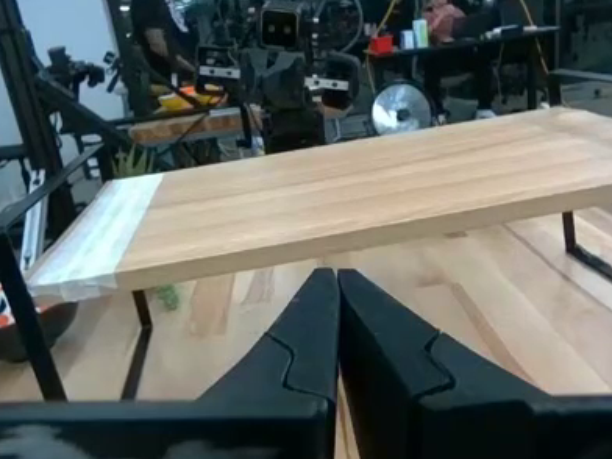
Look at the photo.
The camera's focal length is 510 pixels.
Q: In this picture, how far from the camera is the spot at (309, 28)? I need it in centimeters. Tell me briefly.
A: Close to 57.7 centimetres.
Q: What's the camera depth reading for the spot at (102, 348)? I need it in centimeters. Tell me briefly.
A: 46.0 centimetres from the camera.
Q: How far is the spot at (523, 166) from where the picture was taken? I need it in centimeters. Tell me briefly.
A: Looks like 31.6 centimetres.
